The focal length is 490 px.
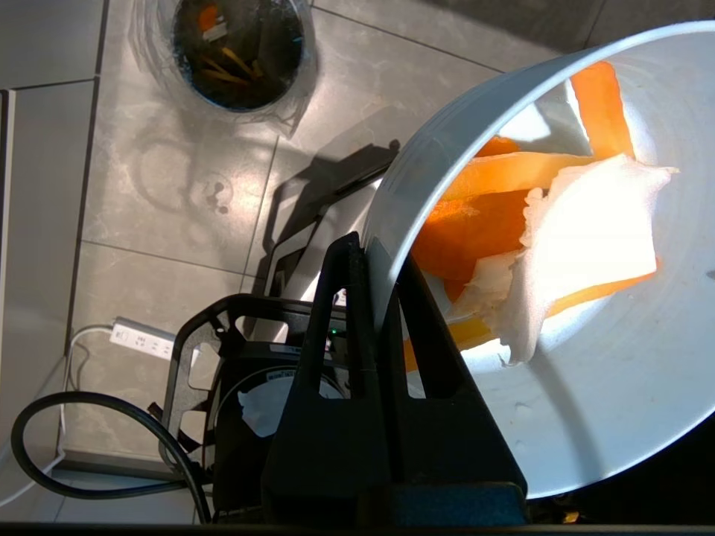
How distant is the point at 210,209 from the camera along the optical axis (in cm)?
107.9

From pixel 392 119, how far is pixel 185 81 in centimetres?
50.1

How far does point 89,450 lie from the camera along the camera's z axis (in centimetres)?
127.8

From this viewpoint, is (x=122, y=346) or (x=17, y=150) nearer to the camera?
(x=17, y=150)

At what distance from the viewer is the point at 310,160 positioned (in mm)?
1080

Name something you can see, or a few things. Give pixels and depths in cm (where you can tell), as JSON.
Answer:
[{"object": "cable", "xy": [72, 417]}, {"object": "trash bin", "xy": [240, 48], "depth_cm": 80.5}, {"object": "scraps", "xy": [518, 216]}, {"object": "dish", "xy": [682, 358]}]

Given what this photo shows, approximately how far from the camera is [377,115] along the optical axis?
3.512 feet

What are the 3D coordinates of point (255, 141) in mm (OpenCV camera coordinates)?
(-223, -273, 1039)

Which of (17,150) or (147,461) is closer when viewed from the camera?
(17,150)

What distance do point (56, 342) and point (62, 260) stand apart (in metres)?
0.193

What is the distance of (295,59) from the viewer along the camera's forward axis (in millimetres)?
728

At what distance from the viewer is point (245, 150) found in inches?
41.04

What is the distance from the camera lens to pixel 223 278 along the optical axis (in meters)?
1.152

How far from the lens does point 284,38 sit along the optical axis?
726 mm

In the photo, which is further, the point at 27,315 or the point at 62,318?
the point at 62,318

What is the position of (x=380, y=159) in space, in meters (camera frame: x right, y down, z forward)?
(0.049, -0.245, 1.107)

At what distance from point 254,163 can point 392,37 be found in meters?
0.390

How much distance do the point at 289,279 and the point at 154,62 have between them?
1.432 ft
